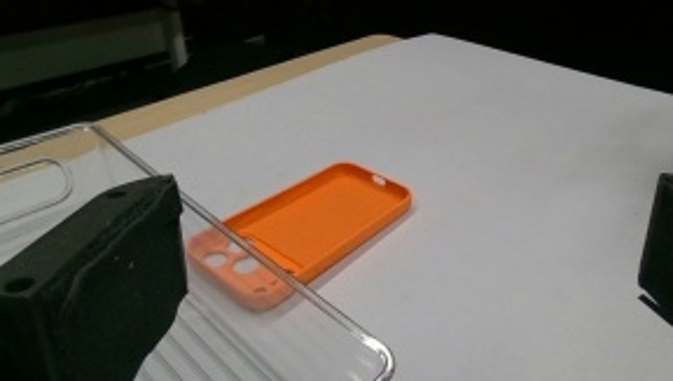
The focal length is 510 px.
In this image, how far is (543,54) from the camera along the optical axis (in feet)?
3.58

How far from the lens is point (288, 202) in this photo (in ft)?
1.23

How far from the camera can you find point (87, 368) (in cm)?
6.7

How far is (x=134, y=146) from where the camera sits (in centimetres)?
45.2

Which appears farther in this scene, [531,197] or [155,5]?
[155,5]

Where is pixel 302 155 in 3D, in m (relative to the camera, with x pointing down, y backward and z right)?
(-0.030, -0.440, -0.028)

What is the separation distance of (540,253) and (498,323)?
7.6 cm

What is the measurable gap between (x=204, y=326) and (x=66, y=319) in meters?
0.23

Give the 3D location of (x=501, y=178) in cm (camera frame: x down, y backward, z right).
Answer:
(-1.0, -40.9, 13.6)

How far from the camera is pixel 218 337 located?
27.5 centimetres

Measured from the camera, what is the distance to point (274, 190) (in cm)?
39.4

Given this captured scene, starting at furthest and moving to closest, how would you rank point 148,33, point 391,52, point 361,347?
point 148,33 → point 391,52 → point 361,347

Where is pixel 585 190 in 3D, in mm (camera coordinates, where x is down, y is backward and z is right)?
(0, -393, 201)

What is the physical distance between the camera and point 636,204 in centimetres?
37.5

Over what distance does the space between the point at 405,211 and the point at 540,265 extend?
0.10m

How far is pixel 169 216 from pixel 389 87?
0.50m

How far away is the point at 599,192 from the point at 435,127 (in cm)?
16.2

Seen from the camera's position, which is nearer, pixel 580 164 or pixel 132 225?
pixel 132 225

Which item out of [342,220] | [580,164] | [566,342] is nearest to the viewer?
[566,342]

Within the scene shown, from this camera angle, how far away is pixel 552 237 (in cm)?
34.4

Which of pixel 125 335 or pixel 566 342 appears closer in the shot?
pixel 125 335

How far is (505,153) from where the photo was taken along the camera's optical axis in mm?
444

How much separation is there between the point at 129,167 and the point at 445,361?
20.5 centimetres
